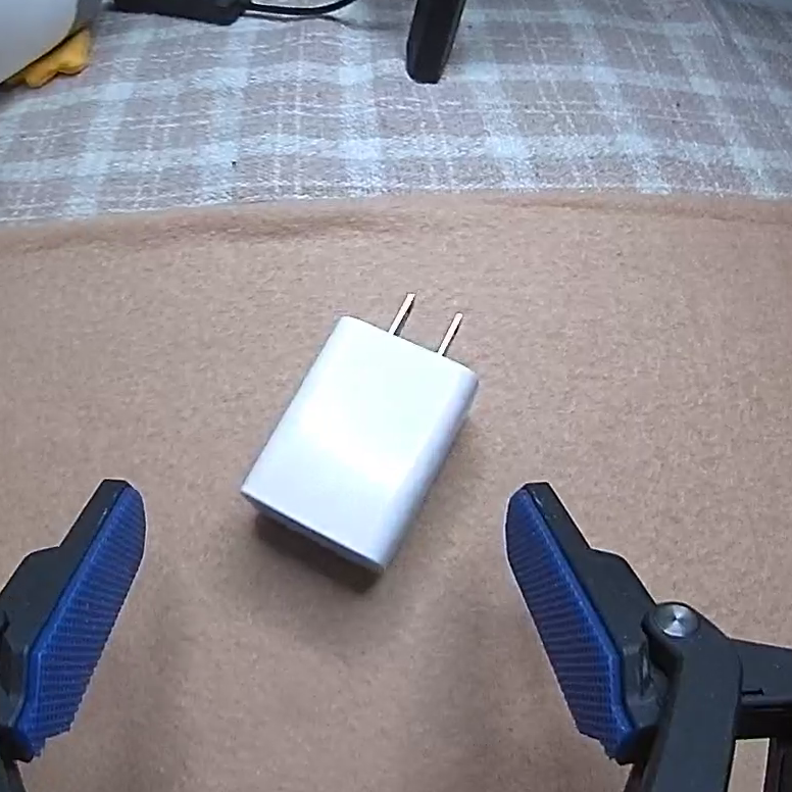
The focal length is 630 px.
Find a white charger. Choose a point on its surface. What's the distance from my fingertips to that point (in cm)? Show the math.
Where the fingertips would meet: at (328, 499), depth: about 12.9 cm
White charger: at (350, 461), depth: about 12.9 cm
Ahead = object depth - fingertip depth = 12.9 - 12.9 = 0.0 cm
Right of the fingertips: about 0.5 cm
Down from the fingertips: about -0.8 cm
Distance = sqrt(ahead^2 + right^2 + down^2) = sqrt(0.0^2 + 0.5^2 + (-0.8)^2) = 0.9 cm
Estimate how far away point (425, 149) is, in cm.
20.4
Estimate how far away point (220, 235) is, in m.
0.19
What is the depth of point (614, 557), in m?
0.09
